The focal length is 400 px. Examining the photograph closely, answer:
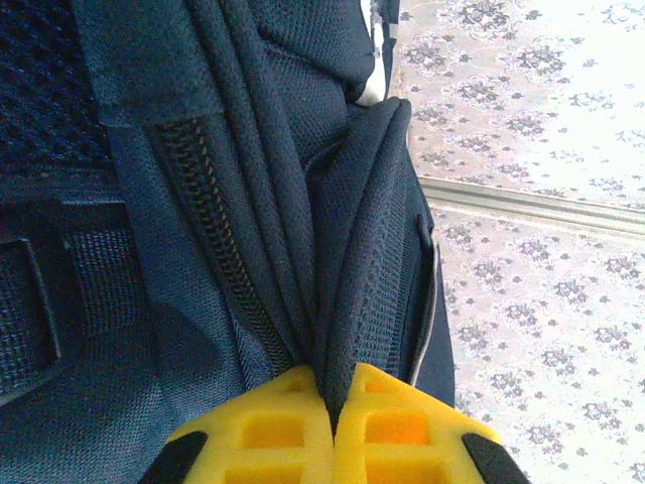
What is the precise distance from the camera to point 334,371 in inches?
2.87

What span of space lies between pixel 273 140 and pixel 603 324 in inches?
27.48

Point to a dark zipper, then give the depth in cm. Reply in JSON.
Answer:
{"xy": [217, 242], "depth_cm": 8.0}

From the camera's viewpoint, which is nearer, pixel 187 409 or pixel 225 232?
pixel 225 232

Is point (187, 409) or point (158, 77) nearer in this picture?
point (158, 77)

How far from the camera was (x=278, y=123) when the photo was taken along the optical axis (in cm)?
7.6

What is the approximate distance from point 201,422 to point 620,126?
1.947ft

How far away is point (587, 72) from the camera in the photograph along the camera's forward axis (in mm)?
430

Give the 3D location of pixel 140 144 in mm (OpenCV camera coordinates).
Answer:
(-37, -19, 78)

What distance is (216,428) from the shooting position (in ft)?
0.210

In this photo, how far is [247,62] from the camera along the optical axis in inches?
2.83

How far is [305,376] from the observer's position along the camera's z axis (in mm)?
83

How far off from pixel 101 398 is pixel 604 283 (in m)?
0.725

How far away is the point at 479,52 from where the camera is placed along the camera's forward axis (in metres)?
0.453

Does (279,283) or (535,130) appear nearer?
(279,283)

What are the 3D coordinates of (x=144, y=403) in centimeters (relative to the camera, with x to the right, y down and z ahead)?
(-4.7, 4.1, 10.0)

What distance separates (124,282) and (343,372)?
5.9 cm

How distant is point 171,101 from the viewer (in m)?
0.069
